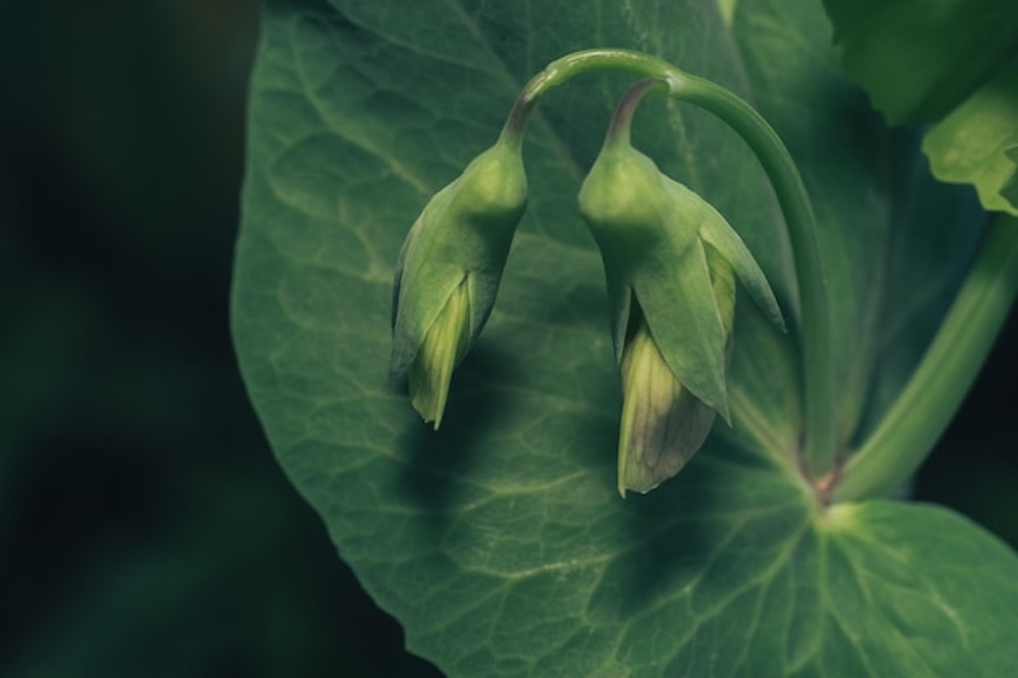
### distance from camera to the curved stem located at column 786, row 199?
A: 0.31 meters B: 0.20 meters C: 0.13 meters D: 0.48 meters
C

